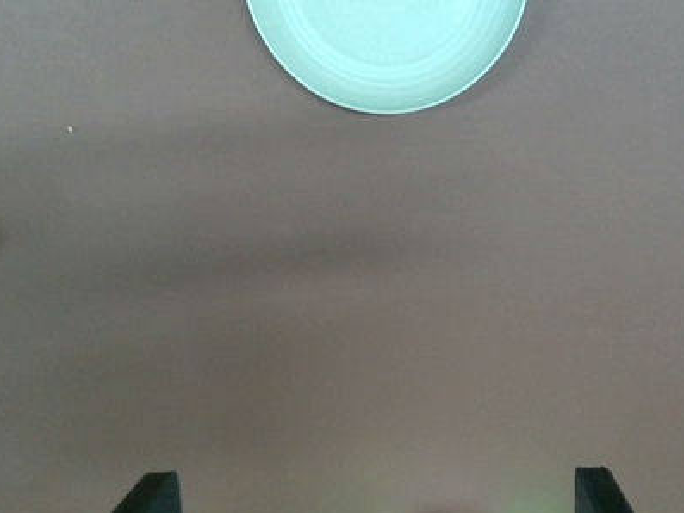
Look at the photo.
### Depth-wise, which is further back, the spot at pixel (x=11, y=482) or the spot at pixel (x=90, y=35)? Return JSON.
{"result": "spot at pixel (x=11, y=482)"}

### Where along the depth axis is the spot at pixel (x=212, y=169), counting from the camera (cm)? Return JSON.
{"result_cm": 60.7}

### Distance, the spot at pixel (x=90, y=35) to the spot at pixel (x=605, y=346) (cm)? Return JSON.
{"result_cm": 53.7}

### What's the z-distance of the spot at pixel (x=152, y=11) from the camera (cm)? Return JSON.
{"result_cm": 56.5}

### What is the distance between the camera and the spot at pixel (x=605, y=346) (cm)? Return JSON.
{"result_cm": 61.7}

### In the actual world, the spot at pixel (x=212, y=169) is how far from the spot at pixel (x=323, y=438) (cm)? Return JSON.
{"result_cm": 29.3}

### How far does the camera sit from the spot at pixel (x=323, y=438) (cm)? Return JSON.
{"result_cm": 69.4}

### Where along the depth axis is the spot at pixel (x=83, y=133), counting from the camera (cm)? Return JSON.
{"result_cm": 61.1}

